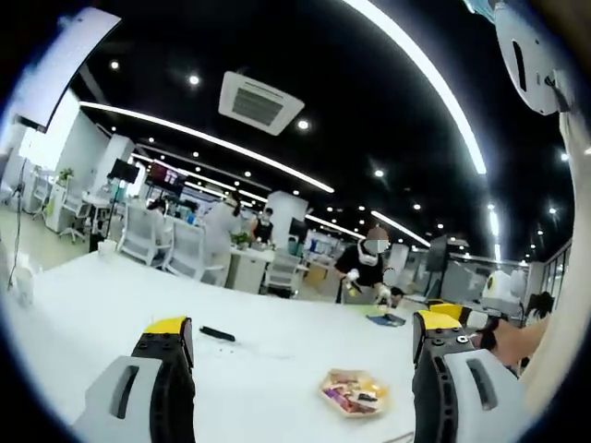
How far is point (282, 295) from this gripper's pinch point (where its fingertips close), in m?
3.239

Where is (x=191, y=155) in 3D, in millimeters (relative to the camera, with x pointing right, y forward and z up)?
(-3035, 4685, 1986)

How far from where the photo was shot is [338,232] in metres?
5.714

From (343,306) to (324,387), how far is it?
1.007m

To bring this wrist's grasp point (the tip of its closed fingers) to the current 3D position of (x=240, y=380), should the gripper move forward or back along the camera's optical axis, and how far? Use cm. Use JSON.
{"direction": "forward", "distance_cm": 21.7}

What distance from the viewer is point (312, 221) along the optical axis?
586.7 cm

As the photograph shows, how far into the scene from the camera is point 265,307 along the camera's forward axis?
92.1cm

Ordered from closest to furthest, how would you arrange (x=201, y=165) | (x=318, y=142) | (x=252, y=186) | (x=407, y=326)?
(x=407, y=326), (x=318, y=142), (x=201, y=165), (x=252, y=186)

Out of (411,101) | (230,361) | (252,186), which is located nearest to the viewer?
(230,361)

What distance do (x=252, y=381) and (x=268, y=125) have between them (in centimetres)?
267.6

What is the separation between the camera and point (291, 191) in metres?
5.948

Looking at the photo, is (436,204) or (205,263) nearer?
(205,263)

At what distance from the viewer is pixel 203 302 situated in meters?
0.720

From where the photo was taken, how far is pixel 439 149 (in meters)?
2.108

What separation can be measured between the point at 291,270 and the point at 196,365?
2.902 m

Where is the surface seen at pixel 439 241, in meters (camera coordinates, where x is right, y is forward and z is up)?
(1.433, 1.633, -0.159)

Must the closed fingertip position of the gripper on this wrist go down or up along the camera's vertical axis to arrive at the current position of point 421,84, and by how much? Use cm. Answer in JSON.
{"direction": "up", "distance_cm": 148.1}

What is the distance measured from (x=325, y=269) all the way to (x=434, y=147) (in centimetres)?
361.2

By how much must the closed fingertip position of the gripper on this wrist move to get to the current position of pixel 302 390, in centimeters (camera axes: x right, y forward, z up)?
(1.1, 23.6, -36.1)

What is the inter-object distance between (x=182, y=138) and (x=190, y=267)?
12.904ft

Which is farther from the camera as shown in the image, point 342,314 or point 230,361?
point 342,314

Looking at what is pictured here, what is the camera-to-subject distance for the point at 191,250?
160.4 centimetres

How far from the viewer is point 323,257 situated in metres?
5.439

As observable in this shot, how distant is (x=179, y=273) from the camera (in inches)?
61.58

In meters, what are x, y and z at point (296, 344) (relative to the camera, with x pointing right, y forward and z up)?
(-0.008, 0.619, -0.432)

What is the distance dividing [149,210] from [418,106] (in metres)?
3.092

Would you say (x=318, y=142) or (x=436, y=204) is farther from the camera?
(x=436, y=204)
